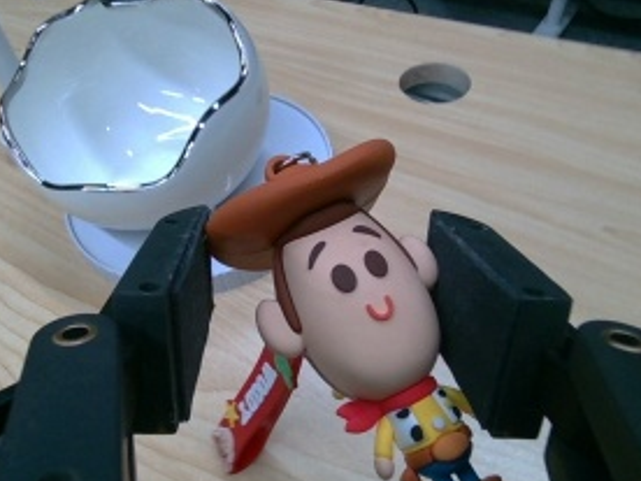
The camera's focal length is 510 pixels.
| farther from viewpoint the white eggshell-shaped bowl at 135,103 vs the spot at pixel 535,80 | The spot at pixel 535,80. |
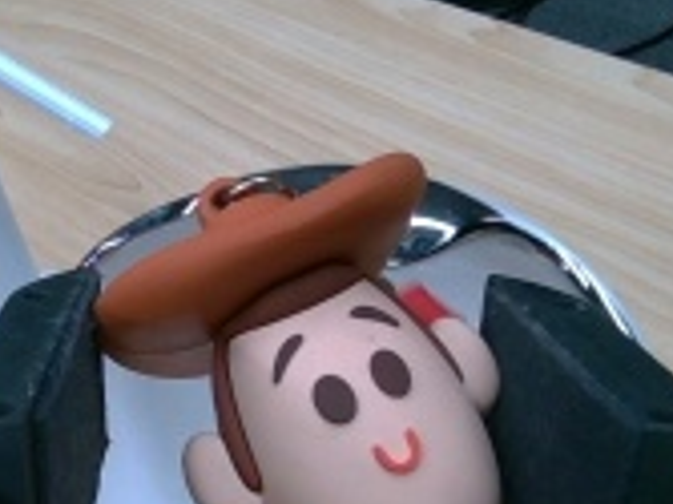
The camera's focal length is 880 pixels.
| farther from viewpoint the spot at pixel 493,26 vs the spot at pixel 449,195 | The spot at pixel 493,26. |
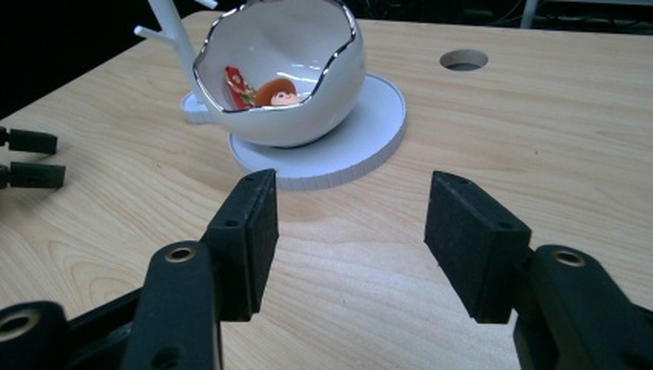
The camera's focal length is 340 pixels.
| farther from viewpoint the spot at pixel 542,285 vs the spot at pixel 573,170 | The spot at pixel 573,170. |
